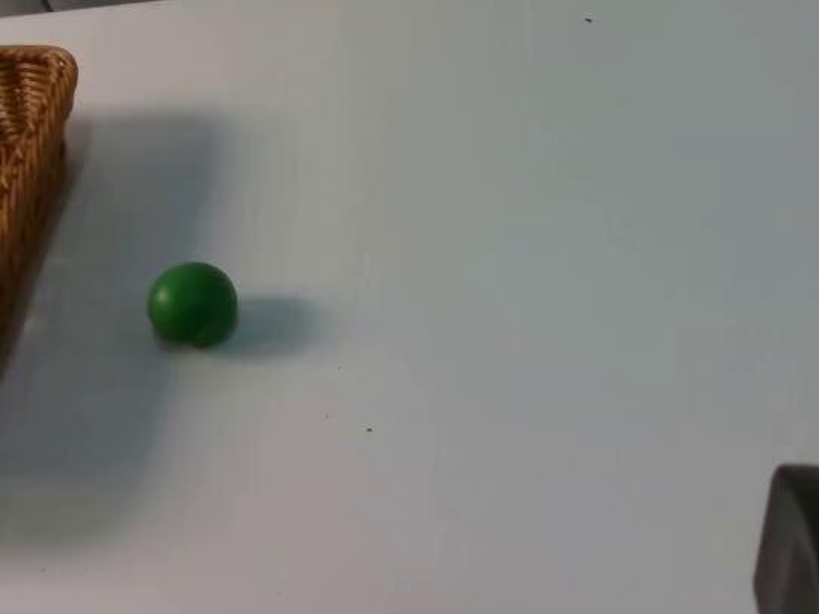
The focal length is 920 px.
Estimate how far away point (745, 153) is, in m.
0.56
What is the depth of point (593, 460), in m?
0.42
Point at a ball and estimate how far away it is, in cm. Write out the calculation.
Location: (193, 303)
Endpoints: (147, 304), (237, 304)
Apparent size = 237 − 147 = 90 px
Real size ≈ 4.3 cm
Depth = focal length × real size / apparent size = 920 × 4.3 / 90 = 44.0 cm
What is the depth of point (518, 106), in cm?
60.2
